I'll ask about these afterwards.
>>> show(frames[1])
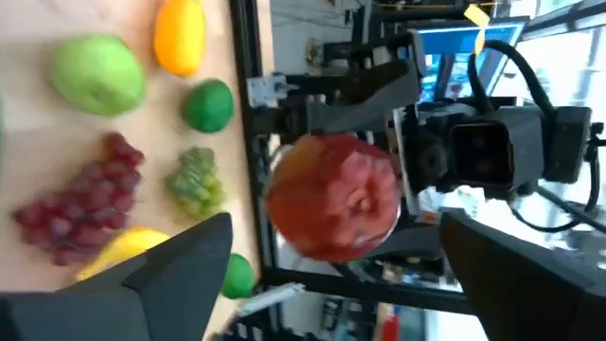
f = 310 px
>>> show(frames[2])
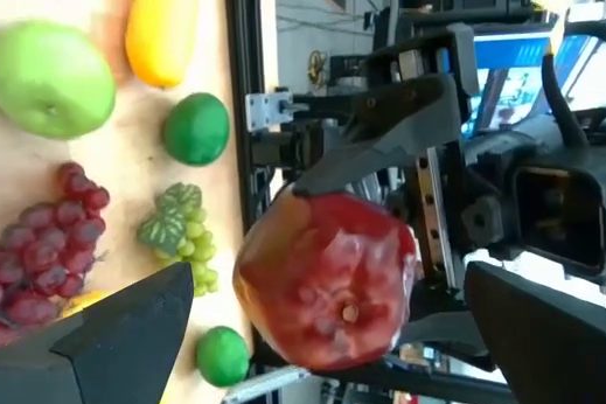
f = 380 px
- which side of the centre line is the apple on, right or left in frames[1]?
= left
